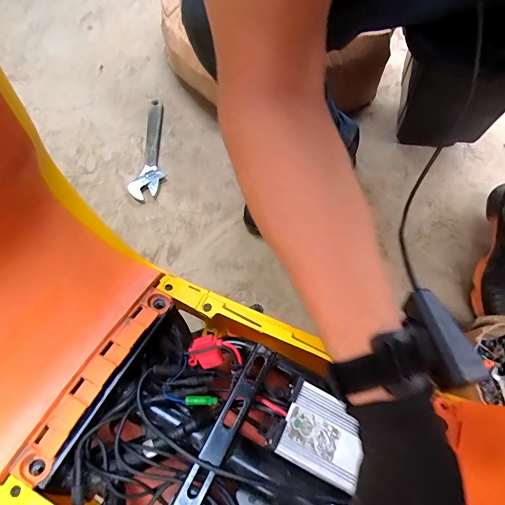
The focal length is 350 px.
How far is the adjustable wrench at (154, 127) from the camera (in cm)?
80.6
